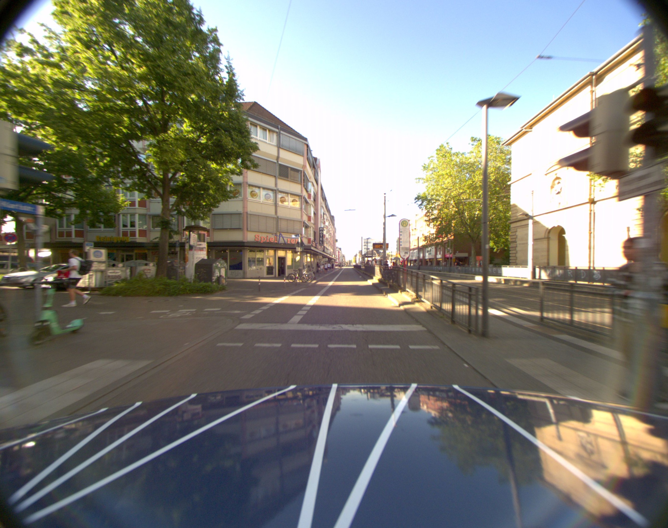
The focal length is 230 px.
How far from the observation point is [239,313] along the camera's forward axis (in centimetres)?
781

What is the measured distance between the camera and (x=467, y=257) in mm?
50169

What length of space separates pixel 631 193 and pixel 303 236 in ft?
88.0

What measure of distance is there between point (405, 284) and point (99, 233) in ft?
101

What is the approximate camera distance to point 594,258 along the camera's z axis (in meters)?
18.1

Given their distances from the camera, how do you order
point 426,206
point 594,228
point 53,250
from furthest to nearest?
point 426,206, point 53,250, point 594,228

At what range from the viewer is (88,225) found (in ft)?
65.8

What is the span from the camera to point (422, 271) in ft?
114

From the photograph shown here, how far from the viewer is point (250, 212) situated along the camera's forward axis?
2356 cm

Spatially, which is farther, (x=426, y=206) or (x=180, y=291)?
(x=426, y=206)

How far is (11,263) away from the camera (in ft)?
52.6

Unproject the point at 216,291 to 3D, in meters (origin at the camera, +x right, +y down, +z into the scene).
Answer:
(-6.18, 1.27, 12.23)

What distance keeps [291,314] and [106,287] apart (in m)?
10.9

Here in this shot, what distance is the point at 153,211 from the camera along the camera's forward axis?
23668mm

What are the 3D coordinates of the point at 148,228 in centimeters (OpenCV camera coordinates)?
(-1887, -381, 2363)

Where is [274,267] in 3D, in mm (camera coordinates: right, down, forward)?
(-6540, 67, 25411)

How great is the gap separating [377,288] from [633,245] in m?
17.5

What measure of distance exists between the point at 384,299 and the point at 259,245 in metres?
16.3

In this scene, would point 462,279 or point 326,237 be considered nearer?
point 462,279

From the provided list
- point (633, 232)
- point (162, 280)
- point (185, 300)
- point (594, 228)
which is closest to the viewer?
point (185, 300)

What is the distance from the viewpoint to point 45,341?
436cm

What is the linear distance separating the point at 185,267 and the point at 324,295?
35.1 ft

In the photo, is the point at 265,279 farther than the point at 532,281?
Yes
